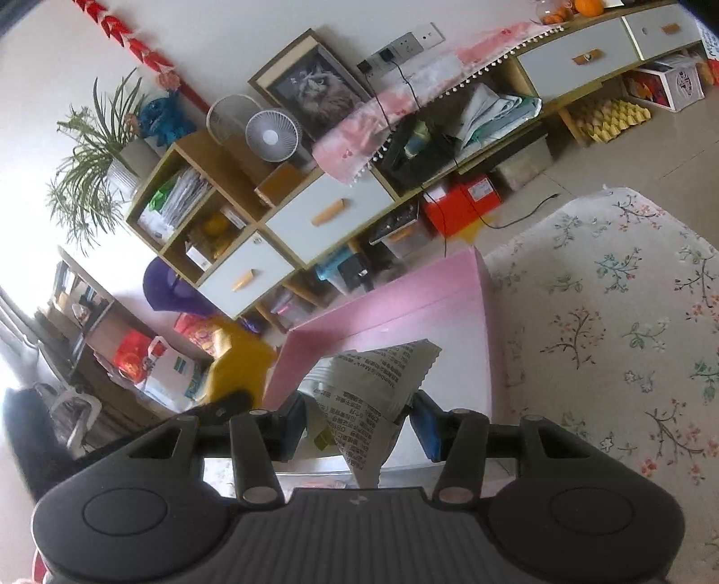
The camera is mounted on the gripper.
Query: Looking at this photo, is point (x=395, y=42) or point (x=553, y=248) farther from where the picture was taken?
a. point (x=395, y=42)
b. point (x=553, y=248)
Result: a
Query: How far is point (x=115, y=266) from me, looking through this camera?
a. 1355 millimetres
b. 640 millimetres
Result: a
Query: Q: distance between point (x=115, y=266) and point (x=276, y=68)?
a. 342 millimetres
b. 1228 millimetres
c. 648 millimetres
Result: b
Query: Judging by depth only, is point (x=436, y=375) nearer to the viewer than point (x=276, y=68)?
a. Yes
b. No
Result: a
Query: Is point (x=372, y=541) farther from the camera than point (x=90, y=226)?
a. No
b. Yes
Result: a
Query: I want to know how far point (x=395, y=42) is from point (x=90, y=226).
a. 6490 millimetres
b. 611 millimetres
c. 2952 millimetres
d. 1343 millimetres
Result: d
